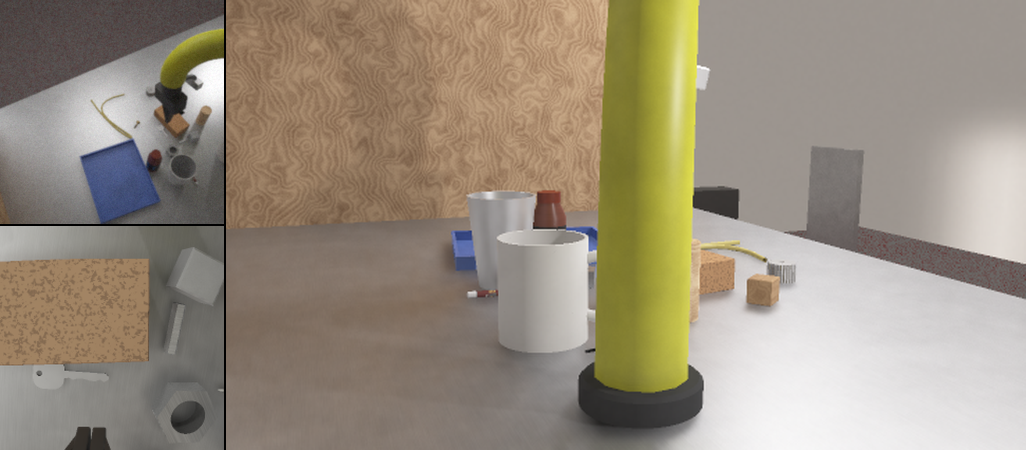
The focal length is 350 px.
depth from camera for the box near (47, 311)
(in metres) 0.191 m
Taking 0.31 m as the threshold, is the key near (58, 375) beyond it from the camera? Reply YES or NO. NO
Find the depth of the cube near (197, 276). (in metres) 0.206 m
